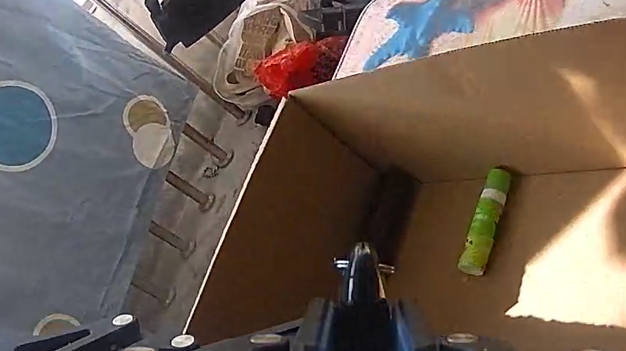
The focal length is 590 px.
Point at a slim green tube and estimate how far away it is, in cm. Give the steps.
Location: (483, 221)
Edge pixels: (469, 275), (502, 168)
Apparent size = sqrt((502 - 469)**2 + (275 - 168)**2) = 112 px
Actual size ~ 7.0 cm
Depth = focal length * actual size / apparent size = 590 * 7.0 / 112 = 36.9 cm
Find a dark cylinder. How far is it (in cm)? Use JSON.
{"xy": [388, 197], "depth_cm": 40.9}
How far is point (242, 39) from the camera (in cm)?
157.0
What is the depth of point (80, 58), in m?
1.330
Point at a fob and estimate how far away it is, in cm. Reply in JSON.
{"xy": [363, 324], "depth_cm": 13.9}
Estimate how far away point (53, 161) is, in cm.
126.0
